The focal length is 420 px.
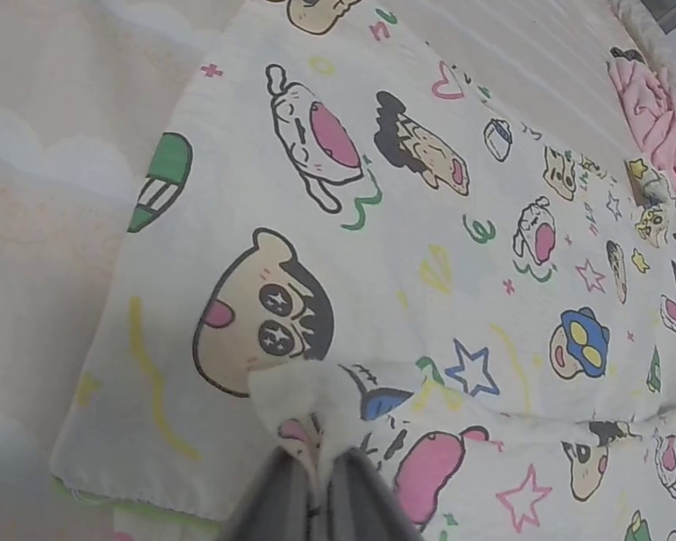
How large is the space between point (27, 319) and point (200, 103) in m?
0.087

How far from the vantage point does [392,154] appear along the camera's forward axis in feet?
0.571

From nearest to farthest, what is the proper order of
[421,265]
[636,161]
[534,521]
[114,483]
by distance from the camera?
1. [114,483]
2. [534,521]
3. [421,265]
4. [636,161]

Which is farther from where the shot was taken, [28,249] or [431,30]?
[431,30]

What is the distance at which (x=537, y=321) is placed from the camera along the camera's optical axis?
191 millimetres

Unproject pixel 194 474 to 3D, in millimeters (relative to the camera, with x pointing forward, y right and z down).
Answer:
(92, -34, 49)

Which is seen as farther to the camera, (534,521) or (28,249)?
(534,521)

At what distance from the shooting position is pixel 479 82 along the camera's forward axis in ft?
0.847

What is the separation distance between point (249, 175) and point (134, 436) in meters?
0.084

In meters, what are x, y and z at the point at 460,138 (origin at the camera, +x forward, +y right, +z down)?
(0.213, 0.067, -0.070)

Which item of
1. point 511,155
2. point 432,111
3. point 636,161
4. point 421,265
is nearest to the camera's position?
point 421,265

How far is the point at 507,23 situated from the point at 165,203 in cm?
39.4

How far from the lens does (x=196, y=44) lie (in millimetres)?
142

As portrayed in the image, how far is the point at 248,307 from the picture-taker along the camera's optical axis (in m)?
0.113

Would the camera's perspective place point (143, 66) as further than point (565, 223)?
No

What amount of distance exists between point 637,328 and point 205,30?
317mm

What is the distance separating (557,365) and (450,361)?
0.247 feet

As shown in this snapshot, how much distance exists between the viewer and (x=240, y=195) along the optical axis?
12.6 centimetres

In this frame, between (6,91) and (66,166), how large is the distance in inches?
1.32

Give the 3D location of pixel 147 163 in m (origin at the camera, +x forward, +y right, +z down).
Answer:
(0.115, -0.058, -0.032)

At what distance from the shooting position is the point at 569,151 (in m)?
0.278

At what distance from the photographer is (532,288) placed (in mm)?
199

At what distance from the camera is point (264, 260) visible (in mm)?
122
